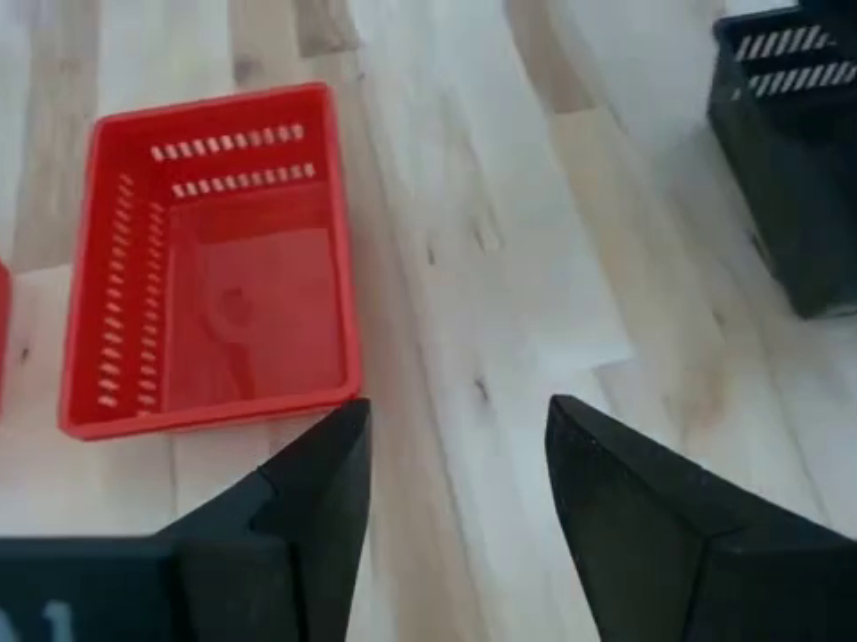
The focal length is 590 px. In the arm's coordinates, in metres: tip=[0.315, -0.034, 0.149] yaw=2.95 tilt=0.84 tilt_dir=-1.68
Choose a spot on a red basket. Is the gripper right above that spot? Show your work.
Red basket: at (213, 332)
Going straight down, the gripper lands at: (460, 539)
Gap right in the image: about -0.116 m
Gap up in the image: about 0.096 m
Image right, in the arm's axes = (cos(yaw), sin(yaw)) = (cos(2.95), sin(2.95)) = (-0.982, 0.190)
Image up, in the arm's axes = (-sin(yaw), cos(yaw)) = (-0.190, -0.982)
Move = gap right * image right + gap up * image up = -0.116 * (-0.982, 0.190) + 0.096 * (-0.190, -0.982) = (0.096, -0.116) m
Target = tip + move = (0.315, -0.034) + (0.096, -0.116) = (0.411, -0.150) m
Length of the move = sqrt(0.096^2 + (-0.116)^2) = 0.151 m
Lined up (within 0.02 m)? 0.151 >= 0.02, so no
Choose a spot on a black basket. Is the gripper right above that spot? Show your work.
Black basket: at (856, 189)
Going straight down, the gripper lands at: (460, 539)
Gap right in the image: about 0.208 m
Gap up in the image: about 0.165 m
Image right, in the arm's axes = (cos(yaw), sin(yaw)) = (cos(2.95), sin(2.95)) = (-0.982, 0.190)
Image up, in the arm's axes = (-sin(yaw), cos(yaw)) = (-0.190, -0.982)
Move = gap right * image right + gap up * image up = 0.208 * (-0.982, 0.190) + 0.165 * (-0.190, -0.982) = (-0.236, -0.123) m
Target = tip + move = (0.315, -0.034) + (-0.236, -0.123) = (0.079, -0.157) m
Length of the move = sqrt((-0.236)^2 + (-0.123)^2) = 0.266 m
Lined up (within 0.02 m)? 0.266 >= 0.02, so no
